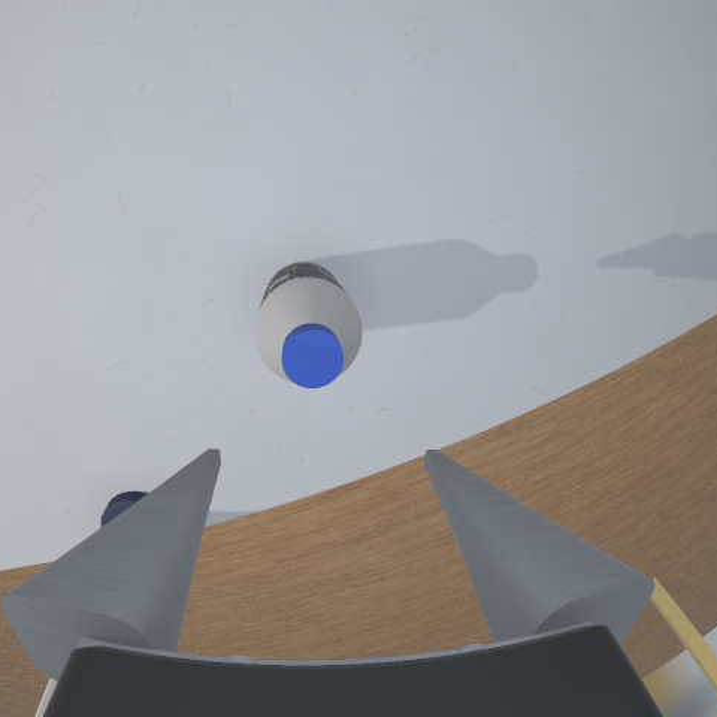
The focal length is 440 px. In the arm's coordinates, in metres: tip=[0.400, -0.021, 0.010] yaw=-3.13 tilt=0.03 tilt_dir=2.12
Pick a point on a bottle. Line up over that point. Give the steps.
Bottle: pixel (309, 341)
Where the gripper would land: (311, 369)
Offset right in the picture ≈ -0.002 m
Offset up in the picture ≈ 0.015 m
Picture right, in the arm's axes = (cos(yaw), sin(yaw)) = (cos(-3.13), sin(-3.13)) = (-1.000, -0.012)
Picture up, in the arm's axes = (-sin(yaw), cos(yaw)) = (0.012, -1.000)
Move = offset right * picture right + offset up * picture up = -0.002 * (-1.000, -0.012) + 0.015 * (0.012, -1.000) = (0.002, -0.015) m
Target = tip + move = (0.400, -0.021) + (0.002, -0.015) = (0.402, -0.036) m
Distance to move = sqrt(0.002^2 + (-0.015)^2) = 0.015 m
Already lined up (within 0.02 m)? 0.015 < 0.02, so yes
